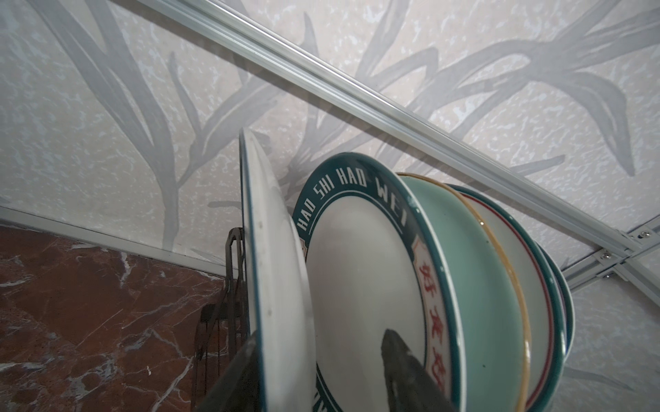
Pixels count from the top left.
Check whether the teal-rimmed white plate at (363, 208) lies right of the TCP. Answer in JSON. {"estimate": true}
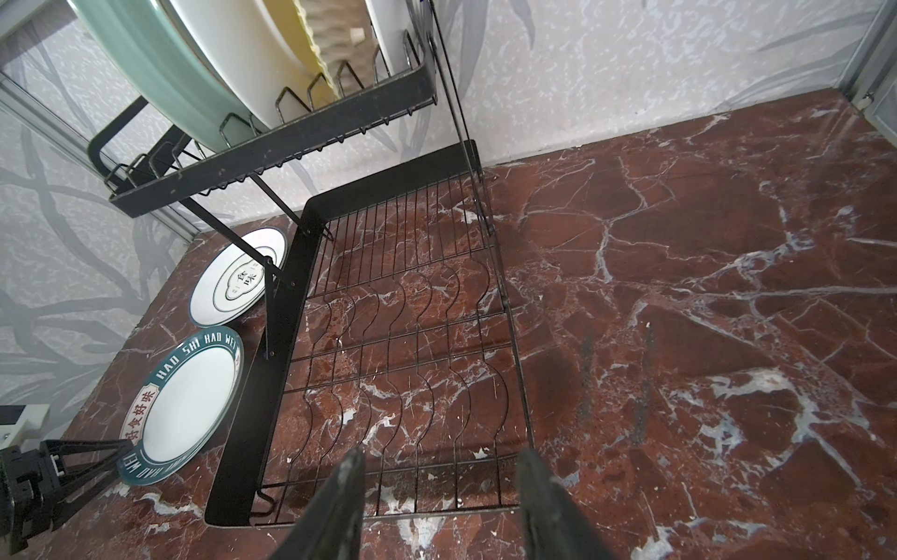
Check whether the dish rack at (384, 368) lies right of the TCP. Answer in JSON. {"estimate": false}
